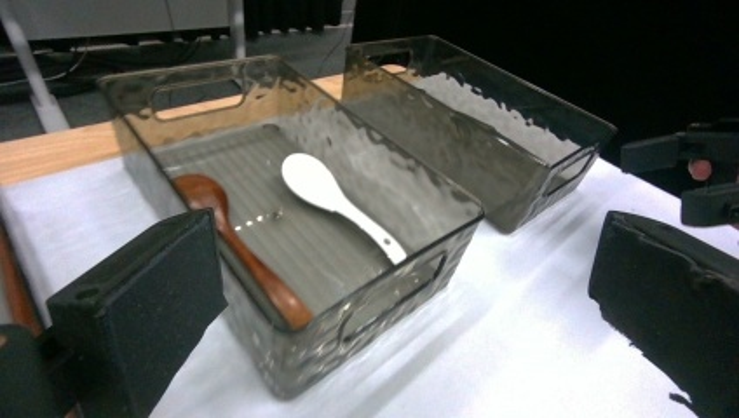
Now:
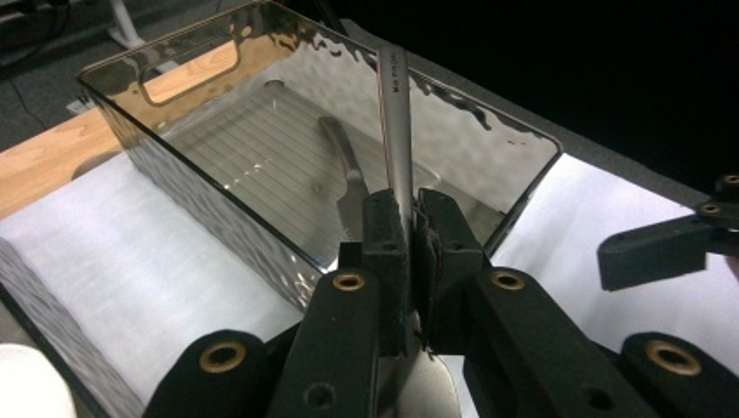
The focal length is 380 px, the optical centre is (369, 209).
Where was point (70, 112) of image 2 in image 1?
hidden
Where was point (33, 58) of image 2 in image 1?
hidden
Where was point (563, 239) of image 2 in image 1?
[608, 201]
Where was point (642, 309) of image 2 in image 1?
hidden
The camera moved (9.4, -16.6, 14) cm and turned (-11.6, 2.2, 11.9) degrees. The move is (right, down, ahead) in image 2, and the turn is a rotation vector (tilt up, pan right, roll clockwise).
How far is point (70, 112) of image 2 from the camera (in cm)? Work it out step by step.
Match in image 1: hidden, so can't triangulate
Estimated depth ~ 122.6 cm
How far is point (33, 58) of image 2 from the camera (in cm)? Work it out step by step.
Match in image 1: hidden, so can't triangulate
Estimated depth ~ 139.1 cm
